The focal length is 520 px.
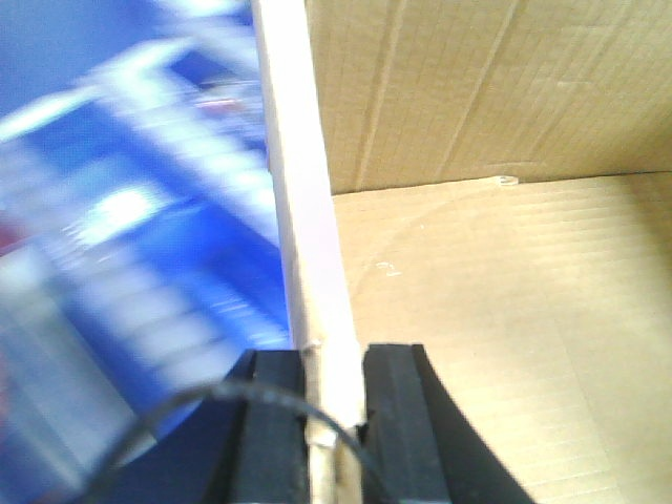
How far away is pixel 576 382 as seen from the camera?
30.2cm

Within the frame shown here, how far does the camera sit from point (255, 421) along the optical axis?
0.09m

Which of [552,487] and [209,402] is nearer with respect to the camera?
[209,402]

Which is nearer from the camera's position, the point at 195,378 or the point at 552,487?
the point at 552,487

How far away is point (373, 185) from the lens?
0.36 m

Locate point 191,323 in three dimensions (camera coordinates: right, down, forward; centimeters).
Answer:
(-9.7, 7.1, 38.2)

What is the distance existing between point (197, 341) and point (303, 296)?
0.28 m

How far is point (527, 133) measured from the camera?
327mm

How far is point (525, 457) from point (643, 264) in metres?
0.15

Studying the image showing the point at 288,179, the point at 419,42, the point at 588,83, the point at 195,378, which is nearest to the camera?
the point at 288,179

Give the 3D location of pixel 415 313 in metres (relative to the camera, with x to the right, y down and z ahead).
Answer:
(0.055, 0.052, 0.313)

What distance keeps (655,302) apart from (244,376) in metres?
0.32

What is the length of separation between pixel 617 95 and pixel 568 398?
0.589ft

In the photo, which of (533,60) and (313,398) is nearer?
(313,398)

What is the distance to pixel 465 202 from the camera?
361 mm

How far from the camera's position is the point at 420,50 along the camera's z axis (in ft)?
0.85

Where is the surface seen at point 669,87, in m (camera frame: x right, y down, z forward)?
(0.198, -0.080, 0.298)

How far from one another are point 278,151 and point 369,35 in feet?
0.43

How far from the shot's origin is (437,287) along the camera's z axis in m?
0.32

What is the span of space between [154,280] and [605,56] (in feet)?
1.11

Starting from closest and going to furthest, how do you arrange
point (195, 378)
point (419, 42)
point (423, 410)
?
point (423, 410) → point (419, 42) → point (195, 378)

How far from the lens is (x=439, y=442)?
0.08 m

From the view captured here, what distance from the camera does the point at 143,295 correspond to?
39.6 cm
